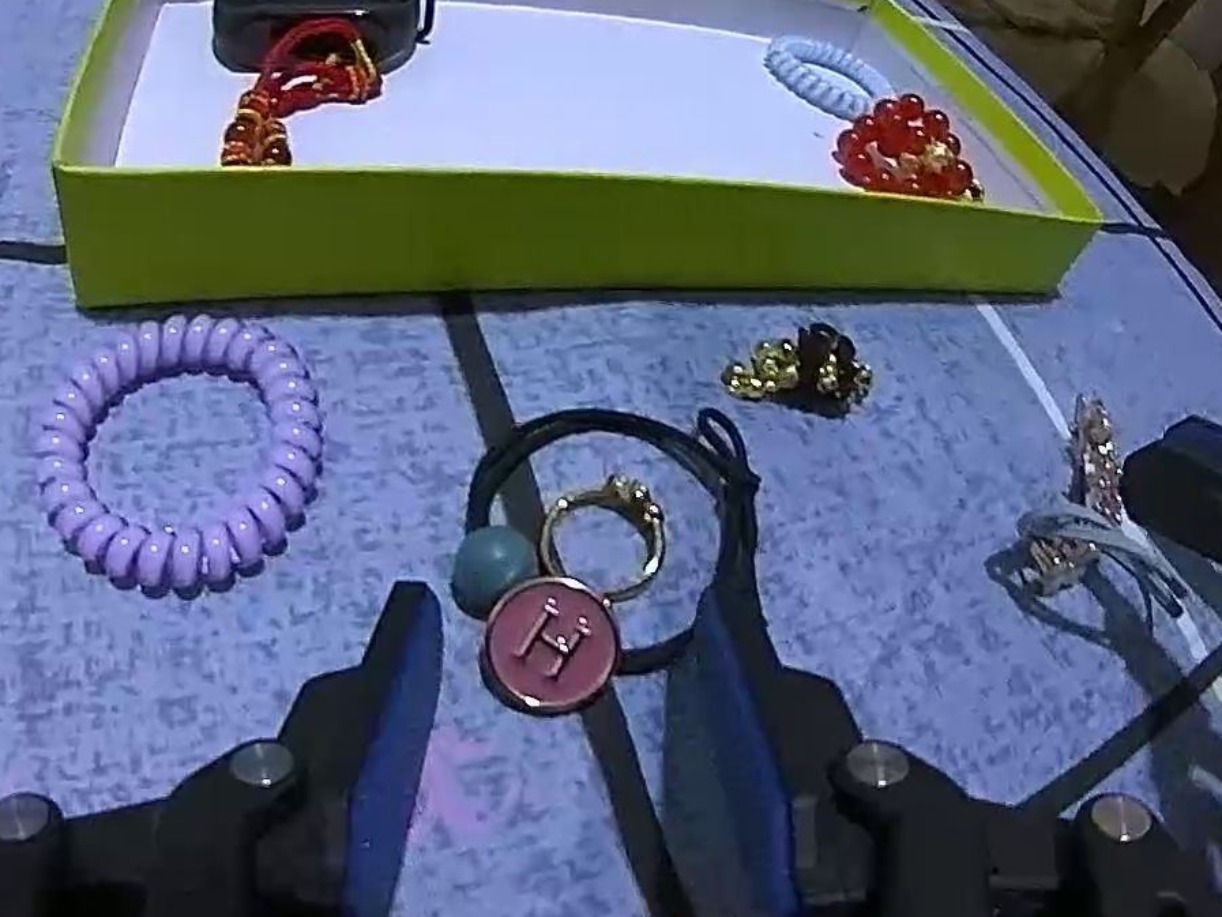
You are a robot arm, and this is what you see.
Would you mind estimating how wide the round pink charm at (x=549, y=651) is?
0.021m
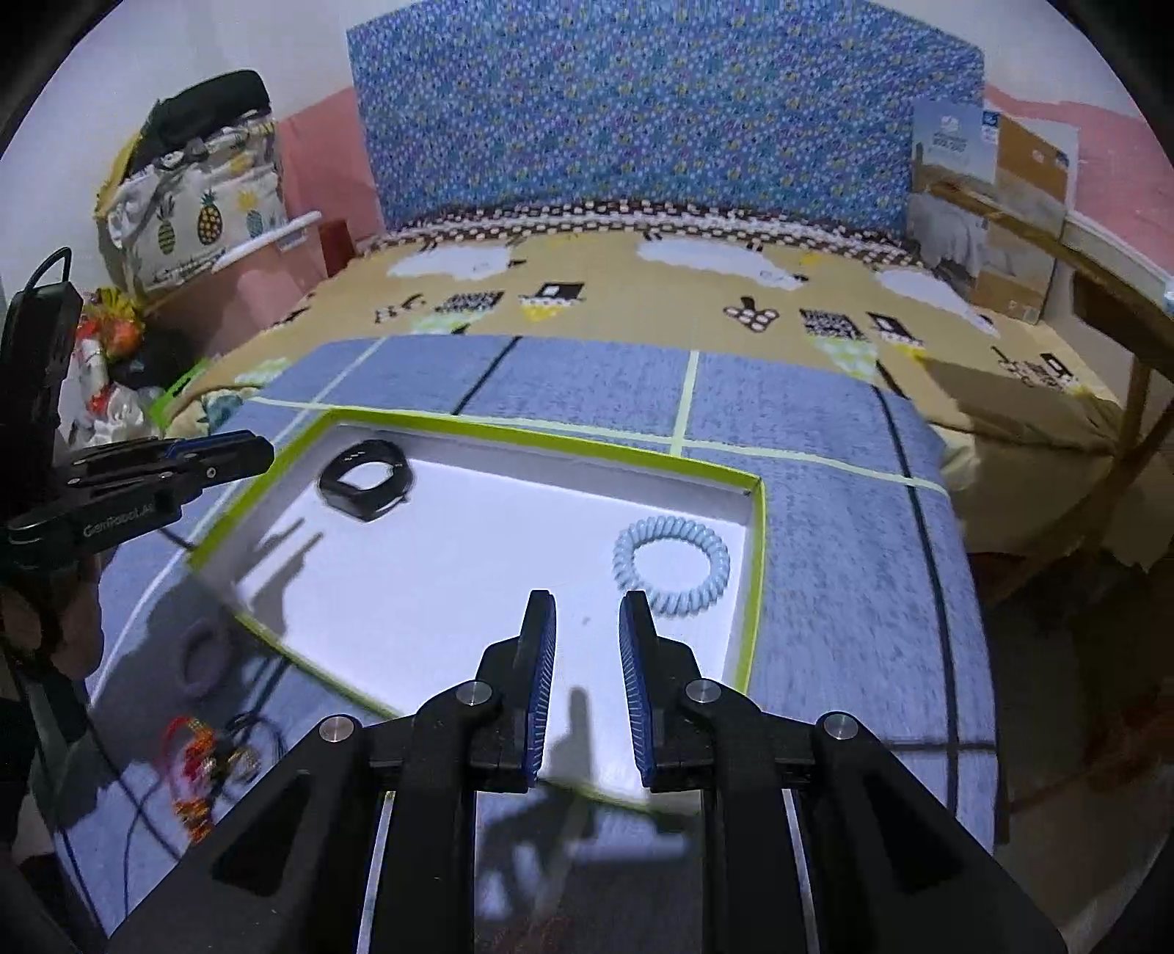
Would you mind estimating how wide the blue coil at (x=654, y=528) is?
0.055m
